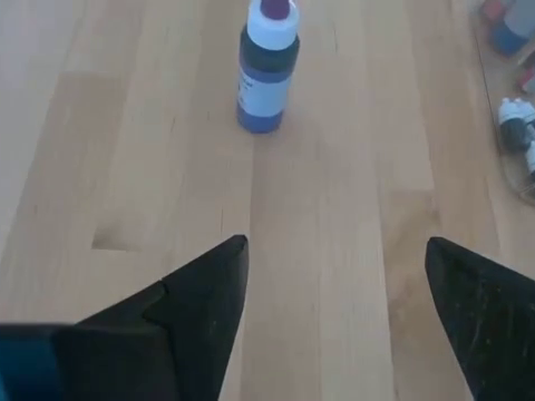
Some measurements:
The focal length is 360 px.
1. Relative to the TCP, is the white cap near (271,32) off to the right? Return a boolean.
False
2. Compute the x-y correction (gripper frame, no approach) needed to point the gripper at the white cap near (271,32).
In the gripper's own frame, pointing the fingers straight at the white cap near (271,32) calls for a shift of 1 in left and 3 in up.
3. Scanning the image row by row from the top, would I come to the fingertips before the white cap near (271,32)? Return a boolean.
False.
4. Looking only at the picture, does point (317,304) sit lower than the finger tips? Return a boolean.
True.
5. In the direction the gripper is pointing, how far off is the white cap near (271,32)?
The along-axis distance from the fingertips to the white cap near (271,32) works out to 5 in.
